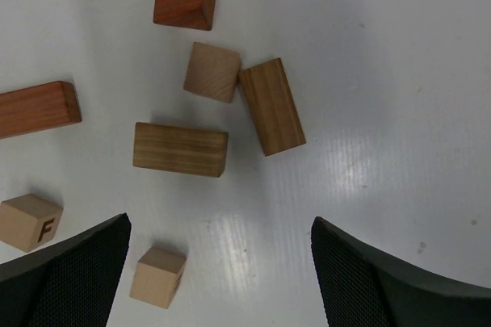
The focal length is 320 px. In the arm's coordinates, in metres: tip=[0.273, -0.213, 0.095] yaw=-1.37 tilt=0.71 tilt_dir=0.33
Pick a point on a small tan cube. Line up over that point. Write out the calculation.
Small tan cube: pixel (27, 222)
Where the gripper would land: (236, 188)
Offset right in the image ~ -0.149 m
Offset up in the image ~ -0.023 m
Image right, in the arm's axes = (cos(yaw), sin(yaw)) = (cos(-1.37), sin(-1.37)) = (0.199, -0.980)
Image up, in the arm's axes = (-sin(yaw), cos(yaw)) = (0.980, 0.199)
Move = offset right * image right + offset up * image up = -0.149 * (0.199, -0.980) + (-0.023) * (0.980, 0.199) = (-0.052, 0.141) m
Target = tip + move = (0.273, -0.213) + (-0.052, 0.141) = (0.221, -0.072) m
Length of the move = sqrt((-0.052)**2 + 0.141**2) = 0.150 m
Lined up before moving (within 0.02 m)? 0.150 >= 0.02, so no
